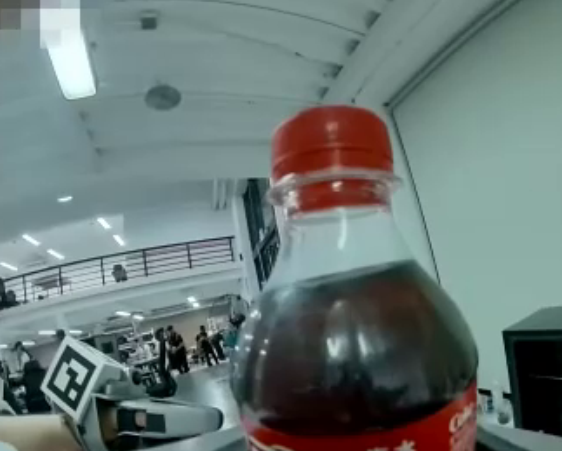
Q: which of the surface at 124,328 and the surface at 418,162 does the camera see from farther away
A: the surface at 124,328
Q: Quick one: depth of the surface at 225,140 (metres)?
A: about 2.56 meters
Q: depth of the surface at 408,180
[metres]
A: about 1.67 meters
Q: When you look at this picture and think about how far things are from the camera, which would you say is nearer, the surface at 524,138 or the surface at 204,103?
A: the surface at 524,138
Q: What's the depth of the surface at 420,220 in this frame (metres)?
A: about 1.58 meters
Q: Distance, the surface at 204,103 to the surface at 408,180 (metres)?
A: about 1.61 meters
